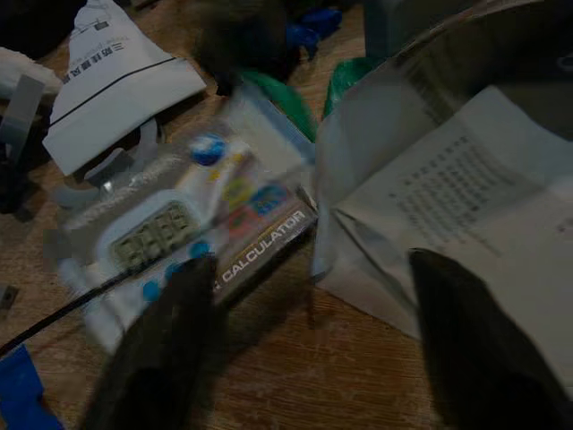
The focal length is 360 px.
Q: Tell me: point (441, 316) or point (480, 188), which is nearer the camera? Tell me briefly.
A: The closer one is point (441, 316).
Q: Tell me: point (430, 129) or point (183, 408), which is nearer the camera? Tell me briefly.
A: The closer one is point (183, 408).
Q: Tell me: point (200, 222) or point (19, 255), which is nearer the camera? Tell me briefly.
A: The closer one is point (200, 222).
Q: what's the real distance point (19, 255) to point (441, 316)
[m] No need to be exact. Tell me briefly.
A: Approximately 0.18 m.
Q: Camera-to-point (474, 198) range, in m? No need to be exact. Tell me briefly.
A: Somewhere near 0.11 m.
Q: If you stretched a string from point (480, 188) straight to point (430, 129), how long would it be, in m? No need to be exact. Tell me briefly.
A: Roughly 0.03 m in a straight line.
